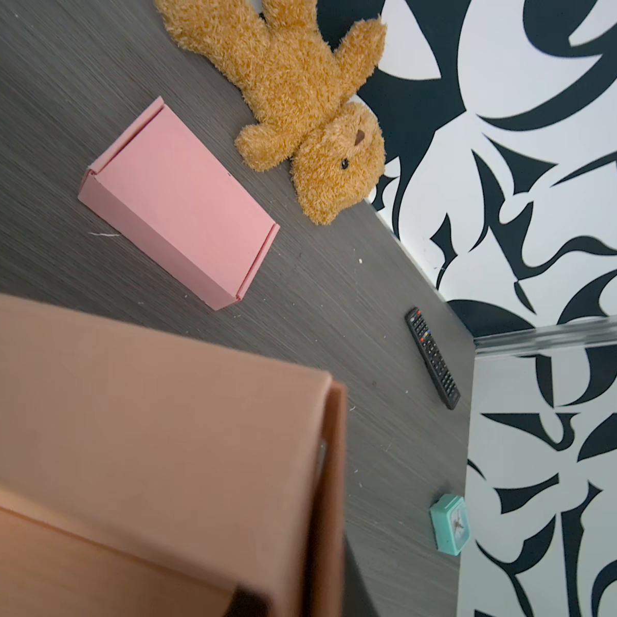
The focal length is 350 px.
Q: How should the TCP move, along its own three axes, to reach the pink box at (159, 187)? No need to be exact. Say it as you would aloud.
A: Left: twelve centimetres, up: four centimetres, forward: twenty-five centimetres
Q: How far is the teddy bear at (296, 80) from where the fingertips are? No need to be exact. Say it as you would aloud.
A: Forty-two centimetres
